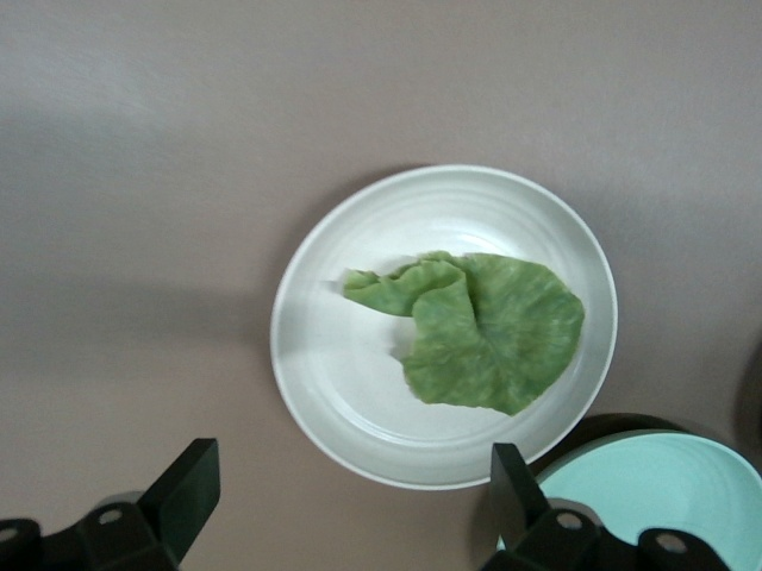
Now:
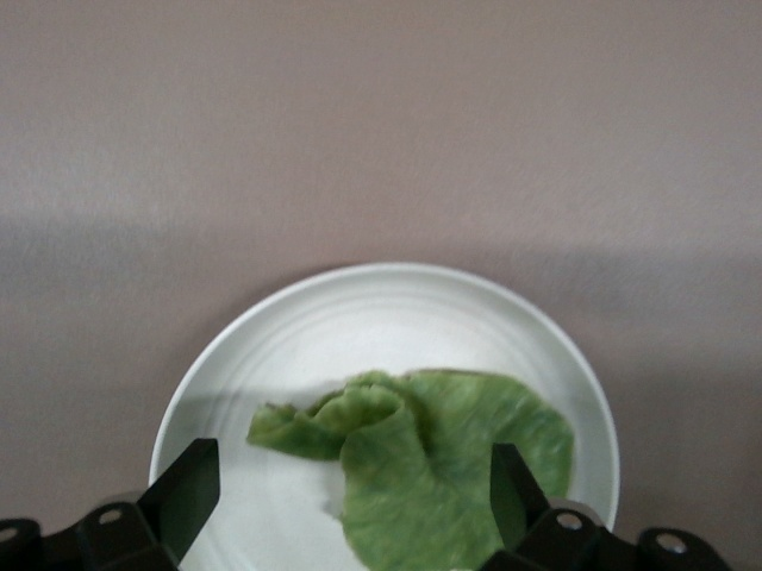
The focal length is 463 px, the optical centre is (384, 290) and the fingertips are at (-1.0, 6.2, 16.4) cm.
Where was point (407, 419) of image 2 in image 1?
[464, 288]
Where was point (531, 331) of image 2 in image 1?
[565, 231]
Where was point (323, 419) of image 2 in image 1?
[404, 281]
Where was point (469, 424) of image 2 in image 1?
[508, 297]
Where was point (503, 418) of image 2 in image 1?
[533, 296]
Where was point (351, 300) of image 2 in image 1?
[430, 194]
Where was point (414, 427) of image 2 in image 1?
[468, 295]
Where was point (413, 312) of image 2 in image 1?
[476, 207]
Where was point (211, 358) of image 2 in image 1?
[326, 230]
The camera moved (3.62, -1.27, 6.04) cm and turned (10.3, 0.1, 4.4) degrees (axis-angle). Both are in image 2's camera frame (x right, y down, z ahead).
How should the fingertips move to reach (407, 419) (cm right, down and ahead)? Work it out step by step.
Same point in image 1: (464, 288)
Lens distortion: small
Corrected for the turn = (464, 288) rotated by (-10.3, -0.1, -4.4) degrees = (467, 366)
Disparity in x = 467 - 407 = 60 px
Pixels from centre = 467 - 384 = 83 px
Depth = (focal length * move right - pixels from centre * move ahead) / disparity = (463 * 3.62 - 83 * 6.04) / 60 = (1676.06 - 501.32) / 60 = 1174.74 / 60 = 19.6 cm
Right of the camera = (x - centre x) * depth / focal length = (407 - 384) * 19.6 / 463 = 1.0 cm
Down from the camera = (y - centre y) * depth / focal length = (419 - 290) * 19.6 / 463 = 5.5 cm
From the fingertips = (right, down, depth) - fingertips = (1.0, 5.5, 19.6) - (-1.0, 6.2, 16.4) = (2.0, -0.7, 3.2) cm
If I closed now, would that point be between the fingertips? no
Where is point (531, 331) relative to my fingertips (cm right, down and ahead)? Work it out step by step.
Same point in image 1: (565, 231)
Lens distortion: small
Corrected for the turn = (565, 231) rotated by (-10.3, -0.1, -4.4) degrees = (561, 301)
Disparity in x = 561 - 531 = 30 px
Pixels from centre = 561 - 384 = 177 px
Depth = (focal length * move right - pixels from centre * move ahead) / disparity = (463 * 3.62 - 177 * 6.04) / 30 = (1676.06 - 1069.08) / 30 = 606.98 / 30 = 20.2 cm
Right of the camera = (x - centre x) * depth / focal length = (531 - 384) * 20.2 / 463 = 6.4 cm
Down from the camera = (y - centre y) * depth / focal length = (331 - 290) * 20.2 / 463 = 1.8 cm
From the fingertips = (right, down, depth) - fingertips = (6.4, 1.8, 20.2) - (-1.0, 6.2, 16.4) = (7.4, -4.4, 3.8) cm
If I closed now, would that point be between the fingertips? no
